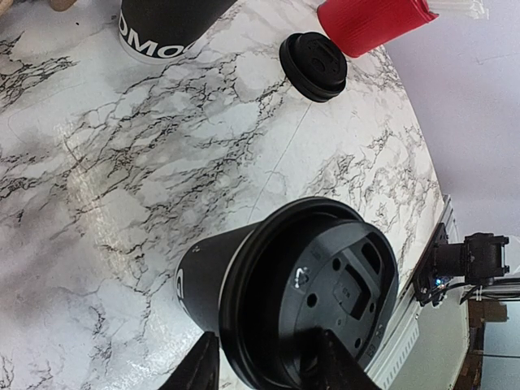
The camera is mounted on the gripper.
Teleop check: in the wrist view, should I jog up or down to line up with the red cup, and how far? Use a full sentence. In the gripper's frame, the red cup's up/down displacement from the approach line is 17.8 centimeters up.
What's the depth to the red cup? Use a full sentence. The red cup has a depth from the camera of 31.1 centimeters.
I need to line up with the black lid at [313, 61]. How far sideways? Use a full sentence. Measured sideways from the fingers, the position of the black lid at [313, 61] is 5.0 centimeters right.
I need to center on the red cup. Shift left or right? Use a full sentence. Relative to the end effector, the red cup falls on the right.
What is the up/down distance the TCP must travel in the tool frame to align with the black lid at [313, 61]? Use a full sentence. The vertical component of the black lid at [313, 61]'s offset from the gripper axis, in the wrist image, is 11.2 centimeters up.
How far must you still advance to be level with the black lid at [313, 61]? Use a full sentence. The forward distance from the fingertips along the approach axis to the black lid at [313, 61] is 24.3 centimeters.
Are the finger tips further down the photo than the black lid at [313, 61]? Yes.
